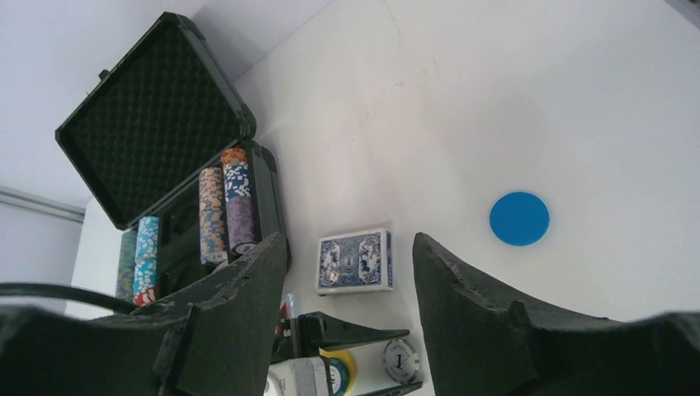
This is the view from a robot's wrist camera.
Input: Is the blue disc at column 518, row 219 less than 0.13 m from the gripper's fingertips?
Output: Nope
